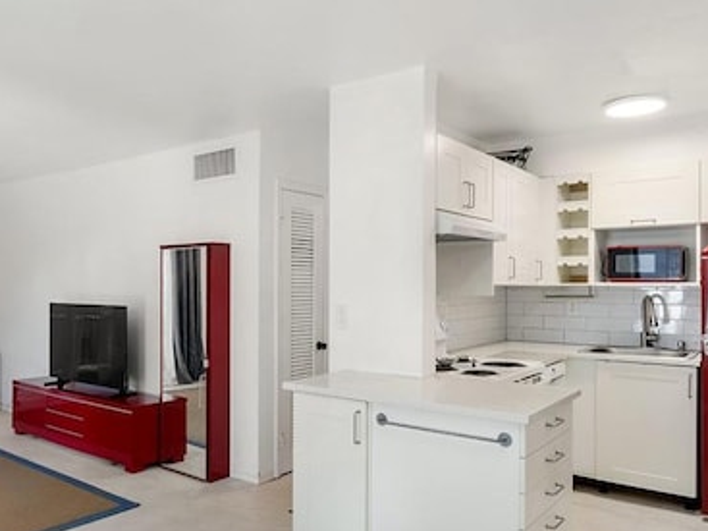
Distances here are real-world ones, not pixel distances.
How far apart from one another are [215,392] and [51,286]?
2595mm

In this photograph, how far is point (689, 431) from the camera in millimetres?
3873

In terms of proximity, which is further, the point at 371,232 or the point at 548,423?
the point at 371,232

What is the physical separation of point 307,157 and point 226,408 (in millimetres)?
1924

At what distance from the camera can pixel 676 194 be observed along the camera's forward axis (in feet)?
13.7

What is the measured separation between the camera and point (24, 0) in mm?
2170

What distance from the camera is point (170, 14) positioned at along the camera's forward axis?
235 centimetres

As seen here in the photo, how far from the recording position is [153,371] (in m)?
4.80

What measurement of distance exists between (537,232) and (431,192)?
1.77 metres

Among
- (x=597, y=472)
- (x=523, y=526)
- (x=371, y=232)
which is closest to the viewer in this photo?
(x=523, y=526)

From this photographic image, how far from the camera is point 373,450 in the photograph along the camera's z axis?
259cm

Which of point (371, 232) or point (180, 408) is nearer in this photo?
point (371, 232)

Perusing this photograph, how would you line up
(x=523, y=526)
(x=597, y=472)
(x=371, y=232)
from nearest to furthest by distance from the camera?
(x=523, y=526), (x=371, y=232), (x=597, y=472)

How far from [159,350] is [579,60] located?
351cm

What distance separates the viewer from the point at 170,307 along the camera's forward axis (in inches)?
173

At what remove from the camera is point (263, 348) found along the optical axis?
4.16 meters

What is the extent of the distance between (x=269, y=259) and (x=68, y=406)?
216cm

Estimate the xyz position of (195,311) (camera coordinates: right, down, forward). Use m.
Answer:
(-1.14, 0.33, 4.21)

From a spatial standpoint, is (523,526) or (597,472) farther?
(597,472)

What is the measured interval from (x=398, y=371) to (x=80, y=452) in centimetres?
308

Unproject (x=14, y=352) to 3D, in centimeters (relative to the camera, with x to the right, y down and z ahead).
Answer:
(-360, 92, 599)

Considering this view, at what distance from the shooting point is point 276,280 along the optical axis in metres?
4.24

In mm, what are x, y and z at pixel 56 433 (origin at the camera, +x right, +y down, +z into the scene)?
(-2482, 1403, 4746)
